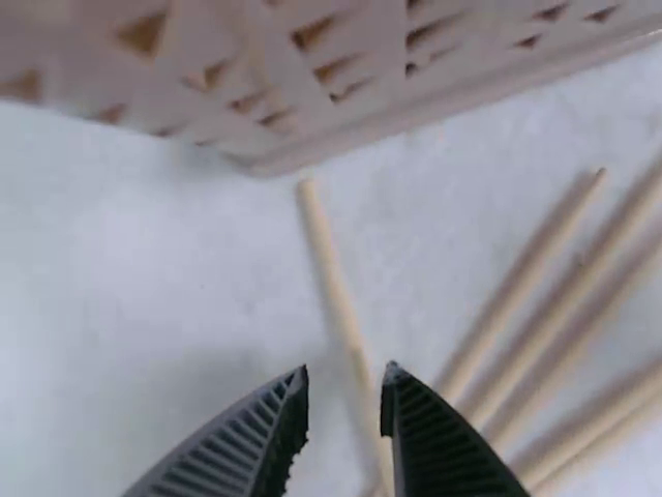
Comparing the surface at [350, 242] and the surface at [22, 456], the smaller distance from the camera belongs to the surface at [350, 242].
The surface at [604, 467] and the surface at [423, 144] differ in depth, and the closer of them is the surface at [423, 144].
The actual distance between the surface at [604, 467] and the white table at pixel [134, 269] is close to 16.1 cm.
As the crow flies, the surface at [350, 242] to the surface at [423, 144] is 3.4 cm.
